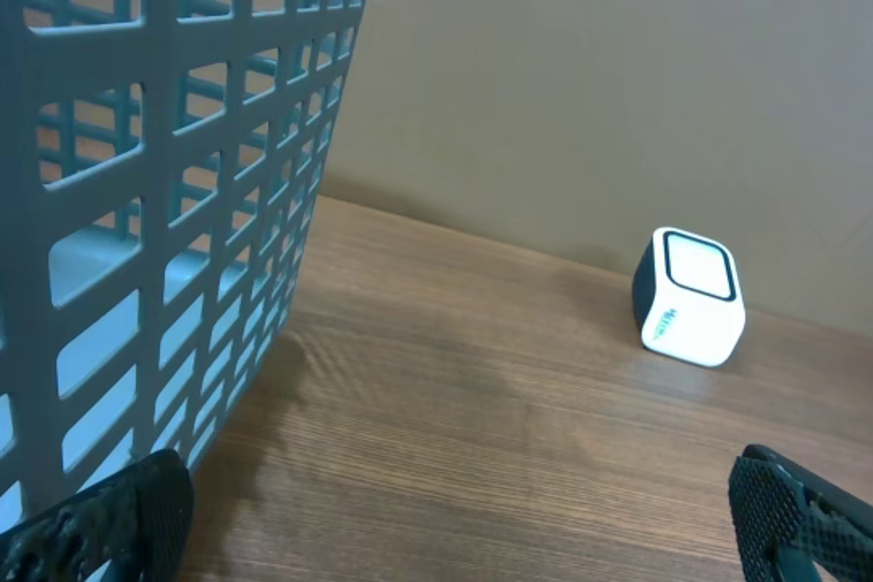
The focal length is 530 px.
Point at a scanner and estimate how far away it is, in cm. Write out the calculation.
Pixel: (692, 299)
Edges: (634, 280), (745, 314)
Size in the image = √((745 - 634)² + (314 - 280)²) = 116 px
Physical size ≈ 11.0 cm
Distance from the camera = focal length · physical size / size in the image = 530 · 11.0 / 116 = 50.3 cm
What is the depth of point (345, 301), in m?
0.431
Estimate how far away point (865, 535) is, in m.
0.067
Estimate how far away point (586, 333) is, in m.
0.493
